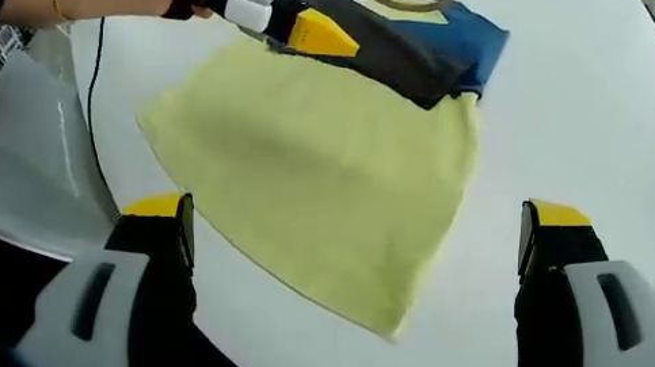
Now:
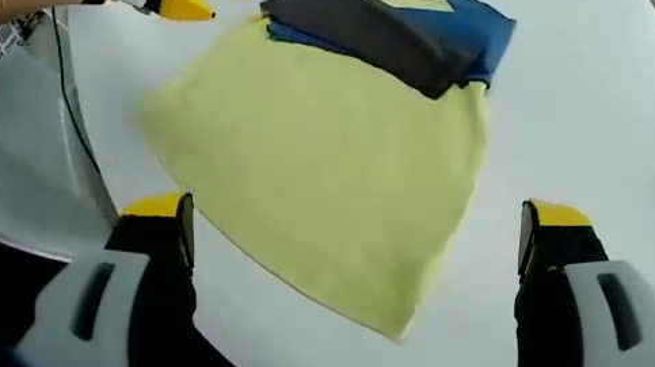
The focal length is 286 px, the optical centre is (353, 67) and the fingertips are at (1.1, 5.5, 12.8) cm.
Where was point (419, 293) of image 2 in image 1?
[410, 297]
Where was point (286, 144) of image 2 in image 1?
[283, 150]
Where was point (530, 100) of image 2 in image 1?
[522, 109]
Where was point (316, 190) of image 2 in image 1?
[311, 194]
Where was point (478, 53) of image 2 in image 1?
[470, 64]
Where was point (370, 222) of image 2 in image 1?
[363, 226]
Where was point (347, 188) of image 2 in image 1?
[341, 193]
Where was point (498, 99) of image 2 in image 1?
[489, 108]
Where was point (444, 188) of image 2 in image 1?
[435, 194]
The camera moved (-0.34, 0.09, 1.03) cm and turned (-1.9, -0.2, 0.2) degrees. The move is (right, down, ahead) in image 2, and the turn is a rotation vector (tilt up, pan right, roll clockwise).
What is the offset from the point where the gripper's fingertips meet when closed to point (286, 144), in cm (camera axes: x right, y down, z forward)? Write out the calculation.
Same point in image 1: (283, 150)
Lens distortion: small
Corrected for the turn = (283, 150) rotated by (1.9, 0.2, -0.2) degrees = (285, 140)
Shift in y = 140 − 144 = -4 px, too small to triangulate
Depth by eye ≈ 24.1 cm
Right of the camera ≈ -5.8 cm
Down from the camera ≈ 6.8 cm
From the fingertips = (right, down, depth) − fingertips = (-5.8, 6.8, 24.1) − (1.1, 5.5, 12.8) = (-6.9, 1.3, 11.3) cm
Would the fingertips close on that exact spot? no
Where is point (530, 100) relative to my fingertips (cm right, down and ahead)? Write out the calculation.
Same point in image 1: (522, 109)
Lens distortion: too large to triangulate
Depth by eye ≈ 25.0 cm
Right of the camera ≈ 18.1 cm
Down from the camera ≈ 3.5 cm
From the fingertips = (right, down, depth) − fingertips = (18.1, 3.5, 25.0) − (1.1, 5.5, 12.8) = (17.0, -2.0, 12.2) cm
Would the fingertips close on that exact spot? no
